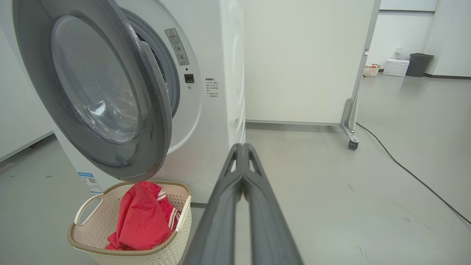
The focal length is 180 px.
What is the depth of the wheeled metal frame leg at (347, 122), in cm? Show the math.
Real size ≈ 26.4 cm
Endpoints: (345, 104), (352, 149)
Size in the image = sqrt((352 - 345)^2 + (149 - 104)^2) = 46 px
Distance = focal length * real size / size in the image = 180 * 26.4 / 46 = 103.3 cm
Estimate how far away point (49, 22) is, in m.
0.373
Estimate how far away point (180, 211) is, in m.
0.629
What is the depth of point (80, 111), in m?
0.525
